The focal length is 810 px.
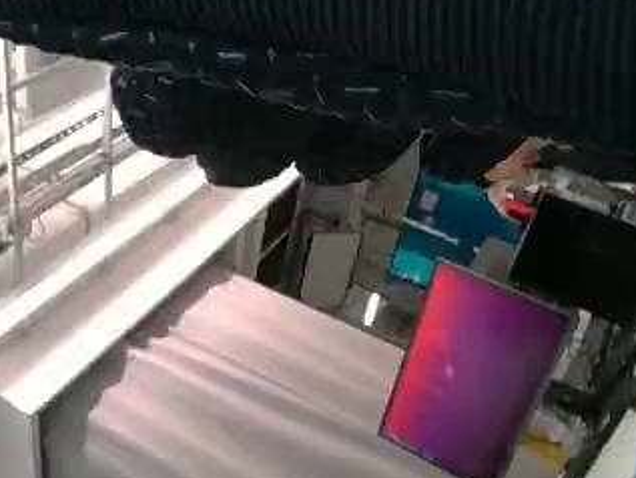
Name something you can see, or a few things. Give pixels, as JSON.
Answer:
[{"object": "desk", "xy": [269, 468]}]

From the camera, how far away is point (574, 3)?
0.064 metres

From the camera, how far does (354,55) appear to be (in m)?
0.072

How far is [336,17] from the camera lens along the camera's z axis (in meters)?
0.071

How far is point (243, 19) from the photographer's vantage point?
0.074m

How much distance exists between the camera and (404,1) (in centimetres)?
6.8

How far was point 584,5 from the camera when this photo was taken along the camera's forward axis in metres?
0.063
